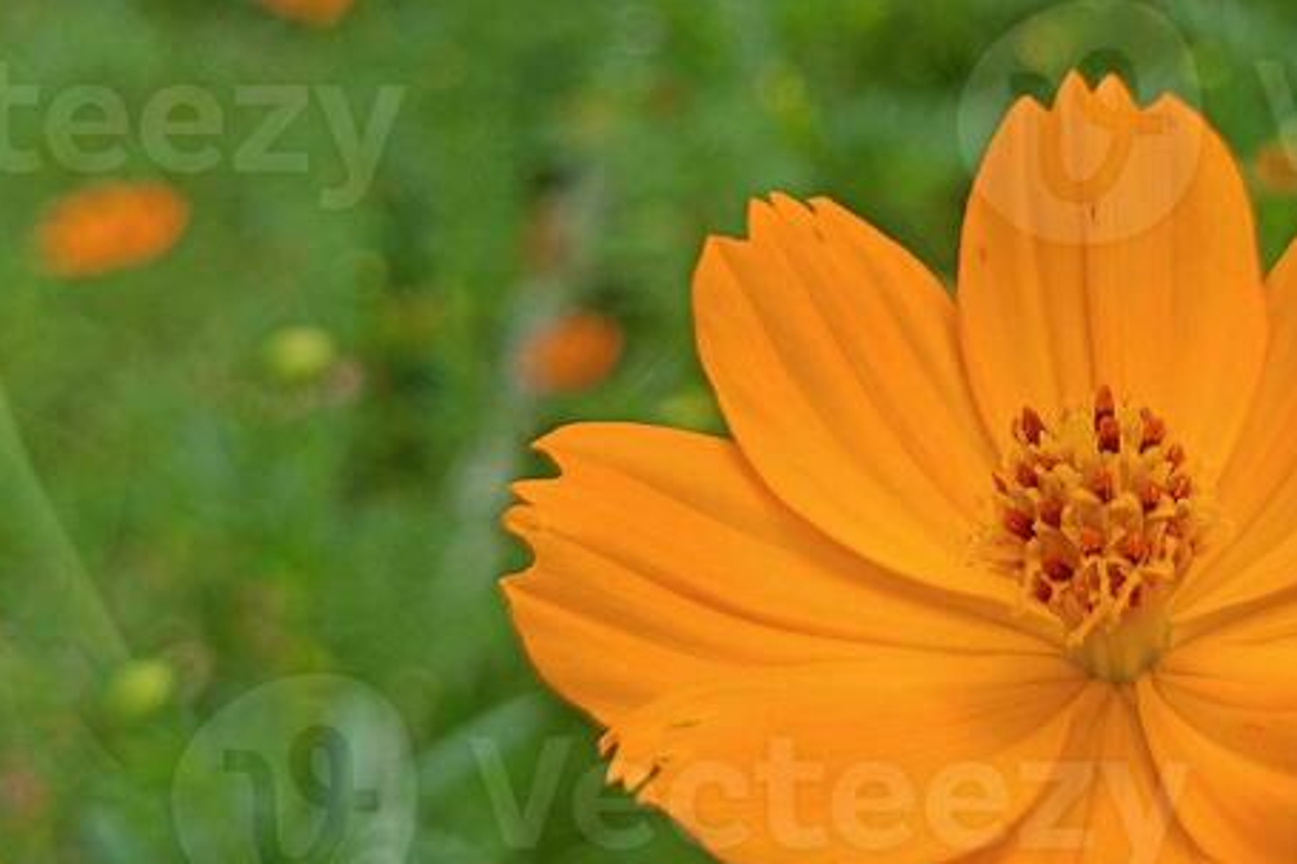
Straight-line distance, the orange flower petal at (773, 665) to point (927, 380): 1.7 centimetres.
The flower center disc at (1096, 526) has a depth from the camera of 14.8 centimetres.
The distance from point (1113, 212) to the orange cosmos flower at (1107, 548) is 1.6 centimetres.
